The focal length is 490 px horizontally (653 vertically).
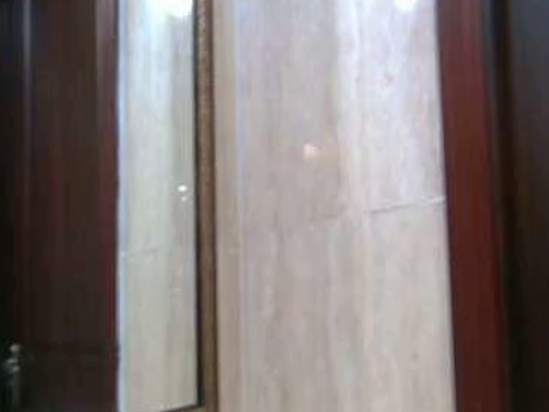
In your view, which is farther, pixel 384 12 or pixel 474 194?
pixel 384 12

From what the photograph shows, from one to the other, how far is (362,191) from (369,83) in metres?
0.133

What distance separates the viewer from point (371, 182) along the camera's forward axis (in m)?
0.797

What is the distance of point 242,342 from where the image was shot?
89.2 centimetres

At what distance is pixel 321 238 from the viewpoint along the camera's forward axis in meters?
0.832

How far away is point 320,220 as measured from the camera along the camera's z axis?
33.01 inches

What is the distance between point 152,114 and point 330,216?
48.9cm

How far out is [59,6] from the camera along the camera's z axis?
142.7 cm

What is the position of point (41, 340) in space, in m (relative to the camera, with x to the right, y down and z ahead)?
(-0.657, 0.284, 1.331)

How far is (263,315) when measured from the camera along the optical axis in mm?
877

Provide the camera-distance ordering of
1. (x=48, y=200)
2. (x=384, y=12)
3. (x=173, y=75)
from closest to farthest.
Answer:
(x=384, y=12) < (x=173, y=75) < (x=48, y=200)

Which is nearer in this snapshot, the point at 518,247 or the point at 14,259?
the point at 518,247

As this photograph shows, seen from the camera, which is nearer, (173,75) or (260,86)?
(260,86)

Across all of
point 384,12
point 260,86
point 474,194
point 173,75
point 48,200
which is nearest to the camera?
point 474,194

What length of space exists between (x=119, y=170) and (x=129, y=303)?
0.238 m

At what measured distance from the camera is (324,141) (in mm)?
853

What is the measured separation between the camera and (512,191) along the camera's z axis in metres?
0.739

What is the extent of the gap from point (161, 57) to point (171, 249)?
327 millimetres

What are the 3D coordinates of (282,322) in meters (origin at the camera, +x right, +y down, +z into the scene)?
(0.014, 0.155, 0.851)

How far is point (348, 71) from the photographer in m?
0.845

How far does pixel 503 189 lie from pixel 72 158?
1080mm

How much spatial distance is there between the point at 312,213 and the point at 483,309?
30.5 cm

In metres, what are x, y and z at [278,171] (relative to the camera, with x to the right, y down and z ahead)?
(0.006, -0.046, 0.900)
